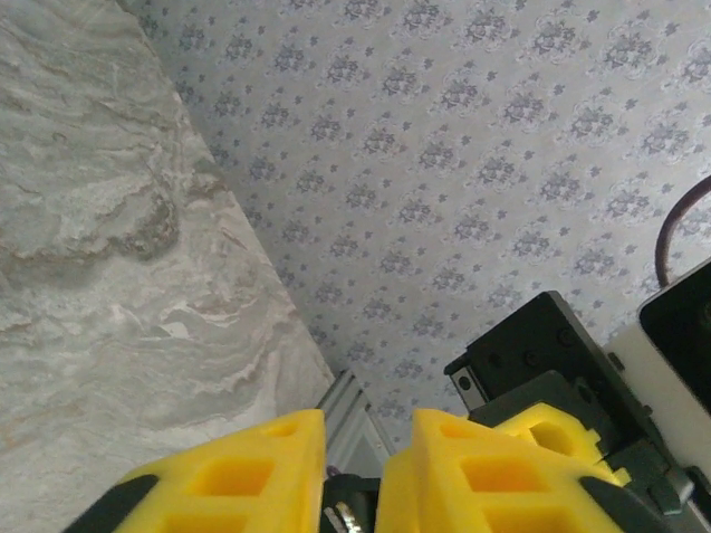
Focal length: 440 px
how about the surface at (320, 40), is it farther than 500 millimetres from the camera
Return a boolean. True
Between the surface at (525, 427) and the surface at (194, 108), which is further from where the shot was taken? The surface at (194, 108)
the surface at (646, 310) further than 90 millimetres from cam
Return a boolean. True
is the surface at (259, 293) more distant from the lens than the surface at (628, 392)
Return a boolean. True
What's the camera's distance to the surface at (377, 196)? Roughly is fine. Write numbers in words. Six hundred seventy-four millimetres
